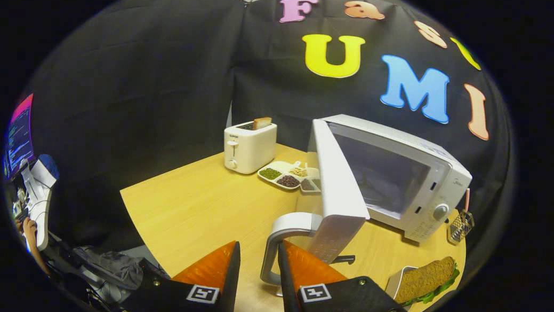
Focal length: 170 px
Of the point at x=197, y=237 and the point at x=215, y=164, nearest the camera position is the point at x=197, y=237.
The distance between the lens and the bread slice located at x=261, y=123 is 64 centimeters.
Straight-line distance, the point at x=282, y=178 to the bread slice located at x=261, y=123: 24 centimeters.
